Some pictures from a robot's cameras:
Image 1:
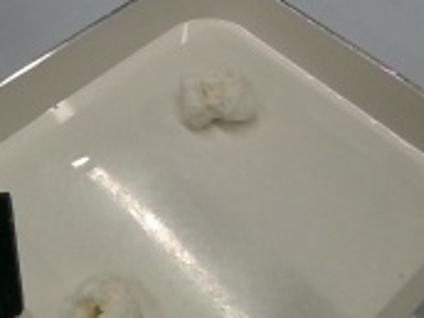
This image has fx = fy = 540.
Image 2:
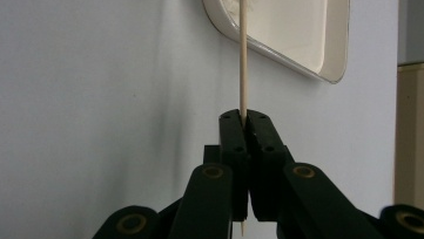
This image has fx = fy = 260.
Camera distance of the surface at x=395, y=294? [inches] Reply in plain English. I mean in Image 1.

About 6.1 inches.

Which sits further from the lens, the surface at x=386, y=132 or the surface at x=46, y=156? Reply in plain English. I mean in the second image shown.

The surface at x=386, y=132 is further away.

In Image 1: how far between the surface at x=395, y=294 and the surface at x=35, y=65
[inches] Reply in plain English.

Around 5.7 inches.

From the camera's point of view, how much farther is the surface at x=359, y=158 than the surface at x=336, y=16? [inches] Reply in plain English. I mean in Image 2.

It's 2.5 inches farther away.

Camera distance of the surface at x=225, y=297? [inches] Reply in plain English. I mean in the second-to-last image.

Close to 6.2 inches.

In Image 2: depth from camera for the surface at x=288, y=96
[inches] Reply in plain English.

Depth: 7.4 inches.

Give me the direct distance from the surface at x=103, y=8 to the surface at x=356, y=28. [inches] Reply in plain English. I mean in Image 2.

Around 10.8 inches, point to point.

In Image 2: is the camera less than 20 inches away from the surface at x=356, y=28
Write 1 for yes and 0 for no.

1

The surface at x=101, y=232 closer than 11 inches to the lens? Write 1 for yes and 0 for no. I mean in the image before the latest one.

1

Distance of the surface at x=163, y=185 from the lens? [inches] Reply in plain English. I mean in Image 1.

The camera is 7.1 inches from the surface at x=163, y=185.

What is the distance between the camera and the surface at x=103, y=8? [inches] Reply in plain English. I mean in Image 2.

I'd say 4.0 inches.

